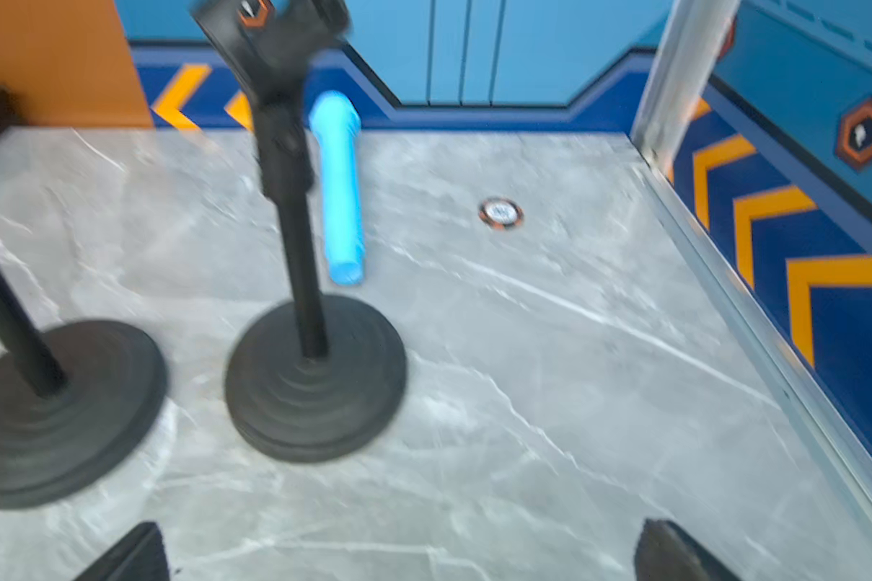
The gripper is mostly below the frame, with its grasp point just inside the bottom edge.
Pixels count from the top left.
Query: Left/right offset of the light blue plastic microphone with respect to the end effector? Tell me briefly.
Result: Close to 2.8 inches left.
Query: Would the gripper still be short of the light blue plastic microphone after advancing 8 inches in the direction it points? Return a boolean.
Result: true
